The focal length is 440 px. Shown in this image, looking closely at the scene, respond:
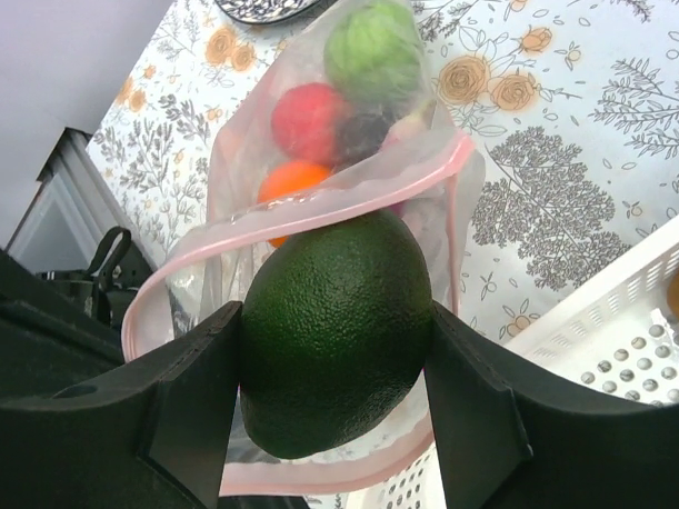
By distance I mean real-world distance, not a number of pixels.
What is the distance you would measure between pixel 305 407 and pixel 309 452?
0.71 inches

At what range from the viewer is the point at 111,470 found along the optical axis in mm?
61

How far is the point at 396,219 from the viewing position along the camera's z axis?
0.435ft

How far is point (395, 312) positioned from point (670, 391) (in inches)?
8.89

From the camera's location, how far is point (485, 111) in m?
0.323

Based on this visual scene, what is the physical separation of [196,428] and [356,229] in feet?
0.212

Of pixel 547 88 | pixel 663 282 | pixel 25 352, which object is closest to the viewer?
pixel 25 352

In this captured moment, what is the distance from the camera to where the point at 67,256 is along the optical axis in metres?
0.579

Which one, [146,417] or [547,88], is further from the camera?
[547,88]

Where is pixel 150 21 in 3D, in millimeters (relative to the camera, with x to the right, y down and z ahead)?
(-242, -299, 555)

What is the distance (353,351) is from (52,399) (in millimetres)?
69

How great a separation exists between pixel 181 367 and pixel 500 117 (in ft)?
0.980

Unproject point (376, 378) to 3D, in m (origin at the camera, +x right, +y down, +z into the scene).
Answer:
(0.010, 0.034, 0.119)

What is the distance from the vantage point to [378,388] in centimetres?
12.0

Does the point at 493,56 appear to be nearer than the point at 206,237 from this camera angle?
No

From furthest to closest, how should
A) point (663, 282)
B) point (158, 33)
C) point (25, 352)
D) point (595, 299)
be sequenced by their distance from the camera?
point (158, 33)
point (663, 282)
point (595, 299)
point (25, 352)

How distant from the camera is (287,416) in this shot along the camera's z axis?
0.392 feet

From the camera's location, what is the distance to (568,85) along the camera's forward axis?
0.974ft

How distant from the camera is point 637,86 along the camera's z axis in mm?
277

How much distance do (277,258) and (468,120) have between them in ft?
0.824

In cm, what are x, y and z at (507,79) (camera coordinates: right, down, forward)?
(12.3, -12.8, 31.8)

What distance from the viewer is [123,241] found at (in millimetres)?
475

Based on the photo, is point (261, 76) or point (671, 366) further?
point (261, 76)
